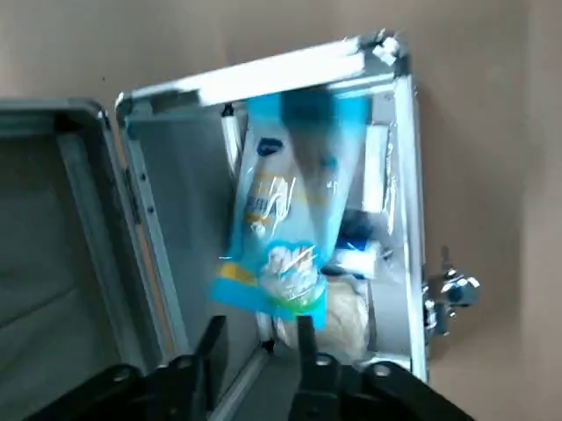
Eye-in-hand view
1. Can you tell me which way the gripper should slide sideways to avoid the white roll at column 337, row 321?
left
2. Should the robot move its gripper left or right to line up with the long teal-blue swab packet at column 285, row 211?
right
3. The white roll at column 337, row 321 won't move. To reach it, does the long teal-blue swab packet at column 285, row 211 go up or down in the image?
down
